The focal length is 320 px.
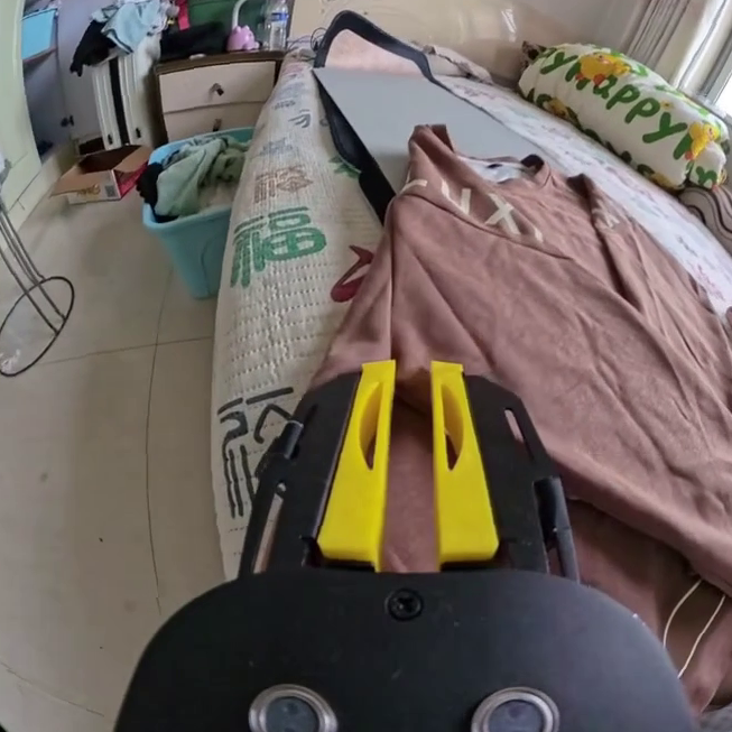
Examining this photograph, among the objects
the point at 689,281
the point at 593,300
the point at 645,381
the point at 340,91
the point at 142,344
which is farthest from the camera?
the point at 142,344

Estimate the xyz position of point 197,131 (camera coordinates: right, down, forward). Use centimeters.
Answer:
(-81.1, -104.1, 109.9)

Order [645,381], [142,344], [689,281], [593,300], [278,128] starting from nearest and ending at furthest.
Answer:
[645,381], [593,300], [689,281], [278,128], [142,344]

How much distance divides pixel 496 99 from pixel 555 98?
0.45m

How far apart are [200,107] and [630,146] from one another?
6.218 feet

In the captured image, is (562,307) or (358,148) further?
(358,148)

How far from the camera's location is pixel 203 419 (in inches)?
25.82

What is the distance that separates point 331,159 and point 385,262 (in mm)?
265

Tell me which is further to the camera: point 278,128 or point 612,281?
point 278,128

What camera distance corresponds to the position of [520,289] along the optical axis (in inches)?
9.48

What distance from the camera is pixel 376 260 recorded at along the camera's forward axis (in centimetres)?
24.0

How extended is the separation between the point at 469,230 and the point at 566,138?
1028 millimetres

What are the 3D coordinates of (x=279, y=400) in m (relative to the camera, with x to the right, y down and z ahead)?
(-0.055, 0.022, 0.196)

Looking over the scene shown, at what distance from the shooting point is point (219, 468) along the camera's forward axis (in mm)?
190

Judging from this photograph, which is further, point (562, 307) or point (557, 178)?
point (557, 178)

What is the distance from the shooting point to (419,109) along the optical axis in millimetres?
574

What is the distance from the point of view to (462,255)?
0.829 feet

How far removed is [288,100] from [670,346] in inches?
33.59

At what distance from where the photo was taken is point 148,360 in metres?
0.72

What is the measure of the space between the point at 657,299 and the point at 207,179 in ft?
3.07

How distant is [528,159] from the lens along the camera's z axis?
0.42 metres

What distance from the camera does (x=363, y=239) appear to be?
0.922 feet

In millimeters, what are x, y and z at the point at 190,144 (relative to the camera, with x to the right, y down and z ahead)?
(-571, -666, 753)
